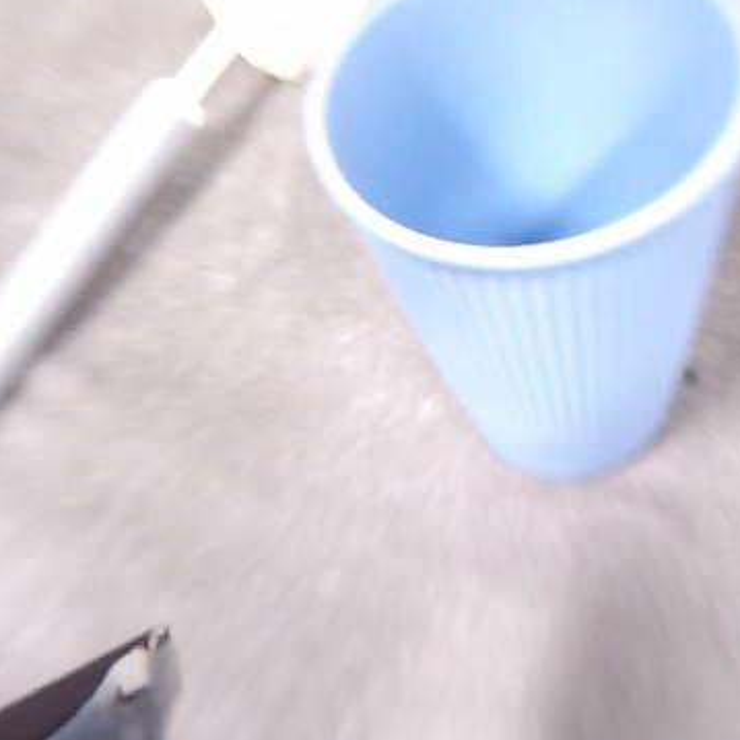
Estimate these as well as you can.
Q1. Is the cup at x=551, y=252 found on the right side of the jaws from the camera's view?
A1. yes

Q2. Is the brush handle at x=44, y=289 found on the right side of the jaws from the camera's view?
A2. no

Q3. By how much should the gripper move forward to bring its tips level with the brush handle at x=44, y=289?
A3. around 18.7 centimetres

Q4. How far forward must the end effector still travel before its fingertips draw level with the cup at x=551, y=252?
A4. around 3.7 centimetres

